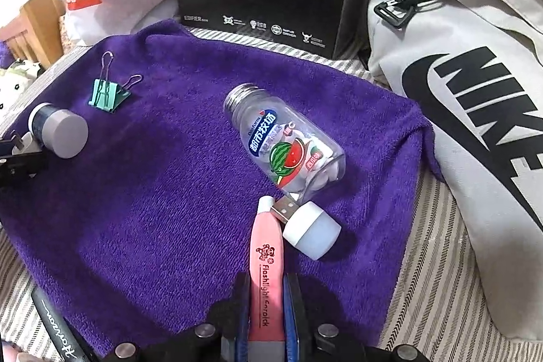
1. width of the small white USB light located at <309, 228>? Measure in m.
roughly 0.022 m
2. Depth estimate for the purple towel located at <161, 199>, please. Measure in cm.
That's 14.6 cm.
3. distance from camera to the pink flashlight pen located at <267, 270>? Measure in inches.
Maybe 4.6 in.
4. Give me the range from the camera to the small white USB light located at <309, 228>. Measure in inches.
It's roughly 4.6 in from the lens.
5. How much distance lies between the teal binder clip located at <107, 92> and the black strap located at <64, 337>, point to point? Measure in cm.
Around 19.5 cm, point to point.
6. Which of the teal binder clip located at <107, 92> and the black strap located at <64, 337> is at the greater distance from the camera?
The teal binder clip is the more distant one.
